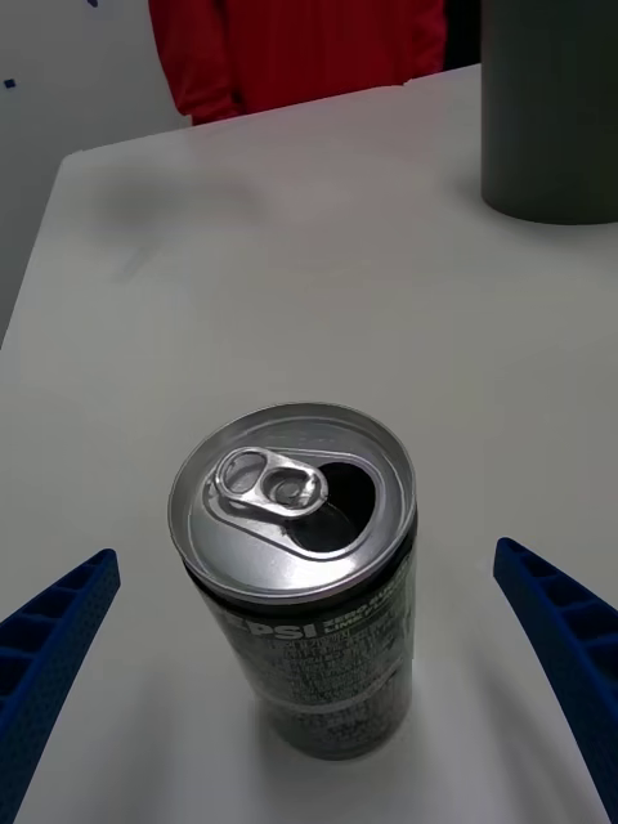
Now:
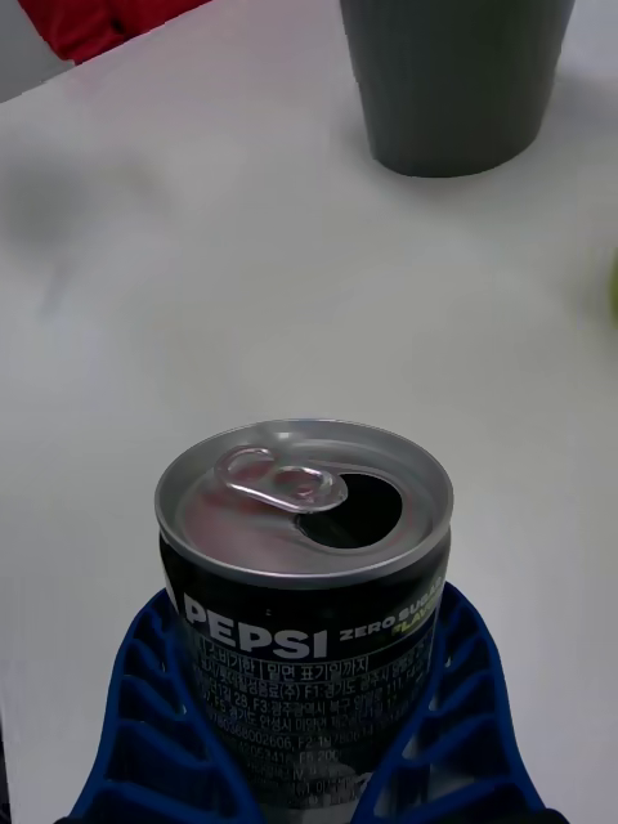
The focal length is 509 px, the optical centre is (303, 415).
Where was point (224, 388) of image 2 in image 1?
[291, 359]
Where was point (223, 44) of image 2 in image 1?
[346, 119]
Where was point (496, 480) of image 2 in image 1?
out of view
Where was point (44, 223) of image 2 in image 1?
[141, 212]
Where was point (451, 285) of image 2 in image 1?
[567, 309]
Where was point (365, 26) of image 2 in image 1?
[511, 55]
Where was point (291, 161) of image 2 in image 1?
[398, 198]
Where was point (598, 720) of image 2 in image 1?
out of view
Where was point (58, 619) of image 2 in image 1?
[17, 556]
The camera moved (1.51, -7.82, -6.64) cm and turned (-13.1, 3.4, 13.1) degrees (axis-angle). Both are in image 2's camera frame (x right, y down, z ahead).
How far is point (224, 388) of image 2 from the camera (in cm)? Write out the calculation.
Match in image 1: (291, 359)
Lens distortion: small
With the camera's turn undone = (291, 359) rotated by (13.1, -3.4, -13.1) degrees = (232, 245)
Parallax in y = 245 - 388 = -143 px
Pixels from centre = 245 - 415 = -170 px
Depth = (focal length * move down - pixels from centre * move ahead) / parallax = (509 * (-7.82) - (-170) * (-6.64)) / (-143) = (-3980.38 - 1128.8) / (-143) = -5109.18 / (-143) = 35.7 cm
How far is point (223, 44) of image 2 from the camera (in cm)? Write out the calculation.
Match in image 1: (346, 119)
Lens distortion: too large to triangulate
Estimated depth ~ 68.1 cm
